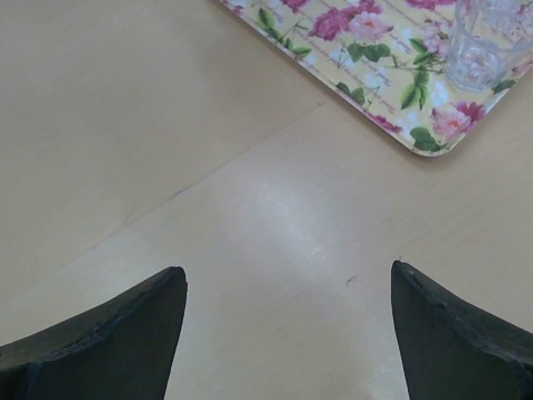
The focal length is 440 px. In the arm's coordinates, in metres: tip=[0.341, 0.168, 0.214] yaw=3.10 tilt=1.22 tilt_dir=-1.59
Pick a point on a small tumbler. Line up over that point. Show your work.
Small tumbler: at (503, 12)
Where the gripper would land: (314, 330)
Gap right in the picture ≈ 0.168 m
Gap up in the picture ≈ 0.259 m
Picture right, in the arm's axes = (cos(yaw), sin(yaw)) = (cos(3.10), sin(3.10)) = (-0.999, 0.042)
Picture up, in the arm's axes = (-sin(yaw), cos(yaw)) = (-0.042, -0.999)
Move = gap right × picture right + gap up × picture up = 0.168 × (-0.999, 0.042) + 0.259 × (-0.042, -0.999) = (-0.179, -0.252) m
New position = tip + move = (0.341, 0.168) + (-0.179, -0.252) = (0.162, -0.084) m
Length of the move = √((-0.179)² + (-0.252)²) = 0.309 m
Lined up before the move (within 0.02 m)? 0.309 ≥ 0.02, so no
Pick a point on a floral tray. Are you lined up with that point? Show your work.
Floral tray: at (373, 41)
Where the gripper would land: (314, 330)
Gap right in the picture ≈ 0.057 m
Gap up in the picture ≈ 0.243 m
Picture right, in the arm's axes = (cos(yaw), sin(yaw)) = (cos(3.10), sin(3.10)) = (-0.999, 0.042)
Picture up, in the arm's axes = (-sin(yaw), cos(yaw)) = (-0.042, -0.999)
Move = gap right × picture right + gap up × picture up = 0.057 × (-0.999, 0.042) + 0.243 × (-0.042, -0.999) = (-0.067, -0.240) m
New position = tip + move = (0.341, 0.168) + (-0.067, -0.240) = (0.274, -0.072) m
Length of the move = √((-0.067)² + (-0.240)²) = 0.249 m
Lined up (within 0.02 m)? 0.249 ≥ 0.02, so no
